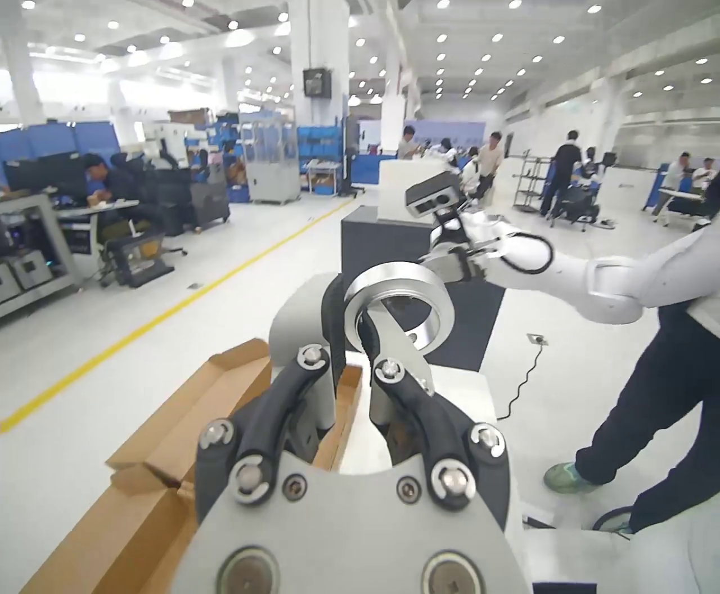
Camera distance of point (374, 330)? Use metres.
0.11
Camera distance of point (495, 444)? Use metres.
0.07
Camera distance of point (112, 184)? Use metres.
2.50
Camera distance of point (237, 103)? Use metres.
6.11
